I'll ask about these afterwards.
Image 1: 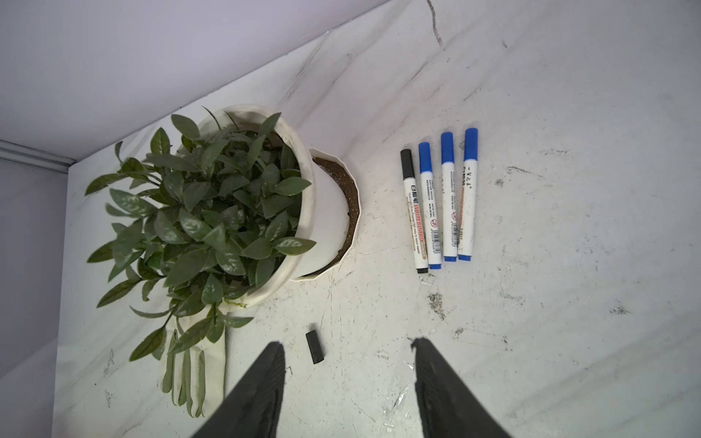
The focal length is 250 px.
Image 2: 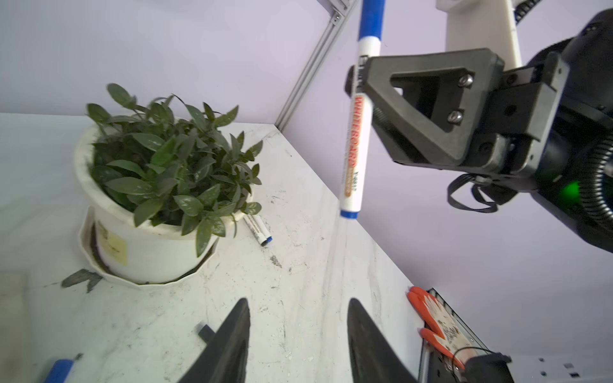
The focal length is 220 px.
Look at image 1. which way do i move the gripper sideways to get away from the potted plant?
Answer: right
